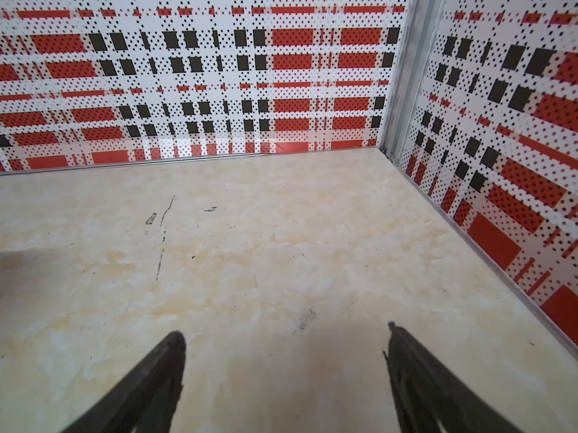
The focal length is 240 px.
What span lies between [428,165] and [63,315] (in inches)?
21.12

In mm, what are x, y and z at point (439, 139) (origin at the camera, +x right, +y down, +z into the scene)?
(248, -120, 406)

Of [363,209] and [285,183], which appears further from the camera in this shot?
[285,183]

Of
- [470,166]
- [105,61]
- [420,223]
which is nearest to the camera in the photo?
[420,223]

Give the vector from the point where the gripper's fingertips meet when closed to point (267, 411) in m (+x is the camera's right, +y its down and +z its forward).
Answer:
(-0.011, 0.080, 0.078)

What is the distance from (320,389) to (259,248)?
149mm

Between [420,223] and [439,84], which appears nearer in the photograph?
[420,223]

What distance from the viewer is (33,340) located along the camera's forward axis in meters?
0.208

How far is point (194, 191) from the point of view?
1.296 feet

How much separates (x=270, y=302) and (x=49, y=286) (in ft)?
0.776

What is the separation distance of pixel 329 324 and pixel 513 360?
14.3 cm

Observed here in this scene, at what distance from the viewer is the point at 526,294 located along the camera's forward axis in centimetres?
29.8

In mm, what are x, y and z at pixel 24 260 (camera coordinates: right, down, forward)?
(-316, 49, 281)

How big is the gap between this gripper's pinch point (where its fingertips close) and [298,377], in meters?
0.116

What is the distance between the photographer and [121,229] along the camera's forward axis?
1.047 ft

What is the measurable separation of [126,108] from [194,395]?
0.449 m

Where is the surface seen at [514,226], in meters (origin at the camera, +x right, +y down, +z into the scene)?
(0.273, 0.012, 0.302)

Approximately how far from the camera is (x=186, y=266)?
0.269 meters

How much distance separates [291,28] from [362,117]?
7.92 inches

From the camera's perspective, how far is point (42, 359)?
0.644 feet

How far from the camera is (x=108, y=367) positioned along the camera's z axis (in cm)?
19.2

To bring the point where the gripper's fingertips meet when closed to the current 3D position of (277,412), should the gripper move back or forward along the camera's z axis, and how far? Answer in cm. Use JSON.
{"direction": "forward", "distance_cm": 7.8}

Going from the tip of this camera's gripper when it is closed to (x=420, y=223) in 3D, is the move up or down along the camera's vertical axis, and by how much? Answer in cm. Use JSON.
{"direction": "up", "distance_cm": 4.0}

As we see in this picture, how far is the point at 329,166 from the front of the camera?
0.445 metres

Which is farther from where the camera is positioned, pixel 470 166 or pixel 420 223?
pixel 470 166

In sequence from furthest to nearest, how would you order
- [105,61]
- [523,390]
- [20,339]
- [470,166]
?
1. [105,61]
2. [470,166]
3. [20,339]
4. [523,390]

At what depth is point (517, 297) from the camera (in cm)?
23.8
